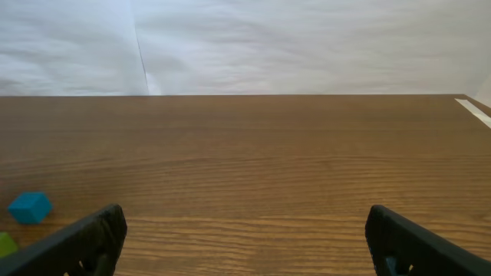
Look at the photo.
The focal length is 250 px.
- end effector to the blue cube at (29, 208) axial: 14 centimeters
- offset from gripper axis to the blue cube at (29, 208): Left 26 centimeters and down 14 centimeters
